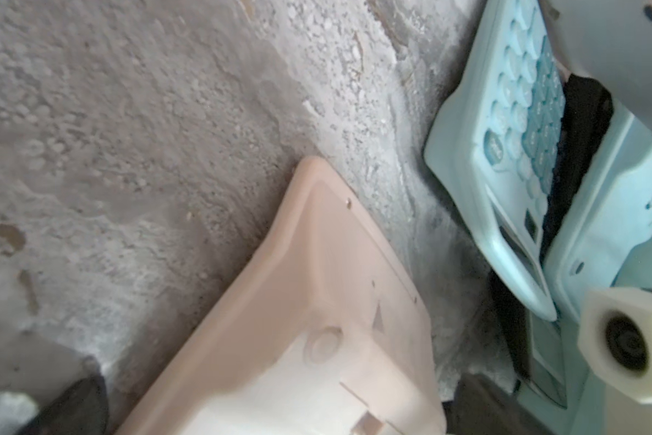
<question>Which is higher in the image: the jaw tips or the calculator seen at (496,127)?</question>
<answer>the calculator seen at (496,127)</answer>
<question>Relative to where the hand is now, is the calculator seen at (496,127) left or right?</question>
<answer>right</answer>
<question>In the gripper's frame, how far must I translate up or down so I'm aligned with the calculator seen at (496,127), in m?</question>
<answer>up by 0.034</answer>
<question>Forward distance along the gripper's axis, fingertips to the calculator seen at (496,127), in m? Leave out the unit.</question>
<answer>0.091</answer>
